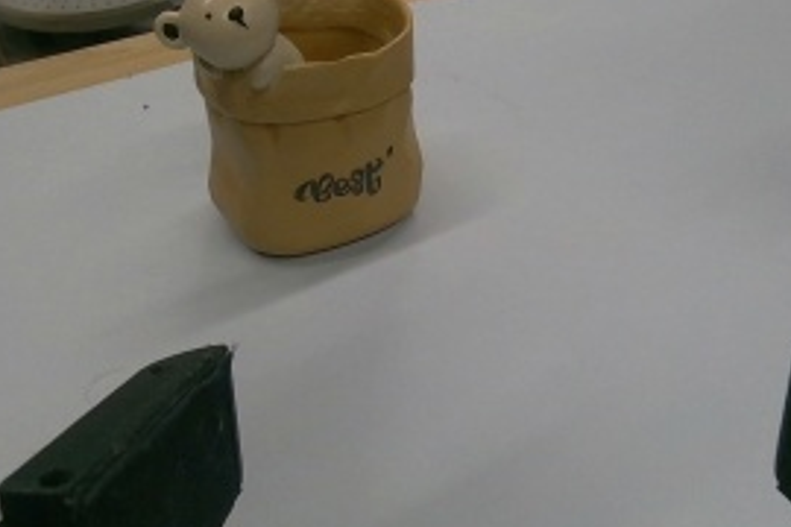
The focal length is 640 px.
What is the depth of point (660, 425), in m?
0.204
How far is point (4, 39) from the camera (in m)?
1.597
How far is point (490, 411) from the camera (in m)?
0.208
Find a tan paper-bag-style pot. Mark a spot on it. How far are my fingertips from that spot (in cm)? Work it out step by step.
Where the fingertips would meet: pixel (497, 378), depth ≈ 11.4 cm
Tan paper-bag-style pot: pixel (314, 150), depth ≈ 21.7 cm
Forward = object depth - fingertip depth = 21.7 - 11.4 = 10.3 cm
Right of the fingertips ≈ -5.4 cm
Down from the fingertips ≈ -7.1 cm
Total distance = sqrt(forward^2 + right^2 + down^2) = sqrt(10.3^2 + (-5.4)^2 + (-7.1)^2) = 13.6 cm
